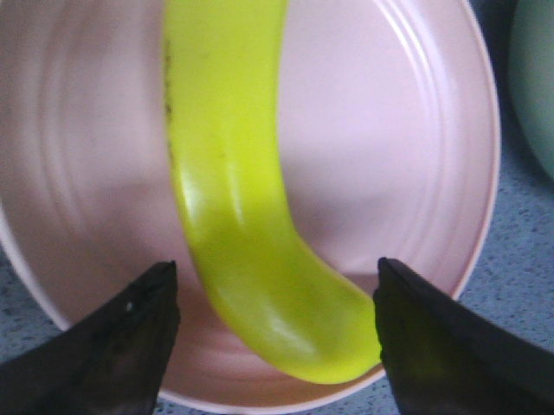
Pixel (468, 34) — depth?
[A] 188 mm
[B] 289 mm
A
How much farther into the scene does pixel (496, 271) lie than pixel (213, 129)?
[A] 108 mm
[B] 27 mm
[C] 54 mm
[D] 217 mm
A
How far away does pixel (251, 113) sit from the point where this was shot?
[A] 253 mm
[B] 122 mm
B
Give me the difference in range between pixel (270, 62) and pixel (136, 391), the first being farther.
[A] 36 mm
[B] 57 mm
A
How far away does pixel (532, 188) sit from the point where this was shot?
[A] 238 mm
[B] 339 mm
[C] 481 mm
A
